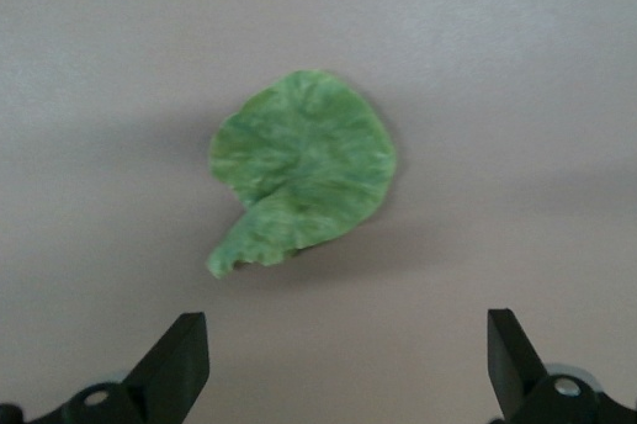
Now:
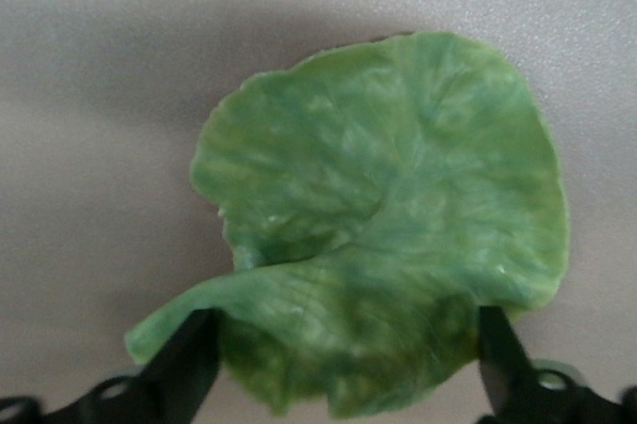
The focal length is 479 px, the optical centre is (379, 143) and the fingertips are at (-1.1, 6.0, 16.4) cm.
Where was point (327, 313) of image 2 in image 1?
[286, 207]
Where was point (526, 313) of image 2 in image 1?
[389, 181]
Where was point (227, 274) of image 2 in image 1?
[242, 214]
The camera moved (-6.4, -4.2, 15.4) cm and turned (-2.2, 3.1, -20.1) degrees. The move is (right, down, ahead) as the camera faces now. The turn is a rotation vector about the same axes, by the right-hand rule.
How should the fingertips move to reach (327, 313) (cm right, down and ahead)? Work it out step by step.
In image 1: (286, 207)
Lens distortion: small
With the camera's turn undone = (286, 207) rotated by (2.2, -3.1, 20.1) degrees = (246, 149)
Disparity in y = 149 - 313 = -164 px
Pixels from centre = 149 - 143 = 6 px
Depth = (focal length * move down - pixels from centre * move ahead) / disparity = (479 * (-4.2) - 6 * 15.4) / (-164) = (-2011.8 - 92.4) / (-164) = -2104.2 / (-164) = 12.8 cm
Right of the camera = (x - centre x) * depth / focal length = (327 - 379) * 12.8 / 479 = -1.4 cm
Down from the camera = (y - centre y) * depth / focal length = (313 - 143) * 12.8 / 479 = 4.5 cm
Offset = (right, down, depth) - fingertips = (-1.4, 4.5, 12.8) - (-1.1, 6.0, 16.4) = (-0.3, -1.5, -3.6) cm
Between the fingers? no
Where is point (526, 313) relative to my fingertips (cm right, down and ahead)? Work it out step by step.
In image 1: (389, 181)
Lens distortion: small
With the camera's turn undone = (389, 181) rotated by (2.2, -3.1, 20.1) degrees = (353, 160)
Disparity in x = 353 - 526 = -173 px
Pixels from centre = 353 - 379 = -26 px
Depth = (focal length * move right - pixels from centre * move ahead) / disparity = (479 * (-6.4) - (-26) * 15.4) / (-173) = (-3065.6 - (-400.4)) / (-173) = -2665.2 / (-173) = 15.4 cm
Right of the camera = (x - centre x) * depth / focal length = (526 - 379) * 15.4 / 479 = 4.7 cm
Down from the camera = (y - centre y) * depth / focal length = (313 - 143) * 15.4 / 479 = 5.5 cm
Offset = (right, down, depth) - fingertips = (4.7, 5.5, 15.4) - (-1.1, 6.0, 16.4) = (5.8, -0.5, -1.0) cm
Between the fingers? no
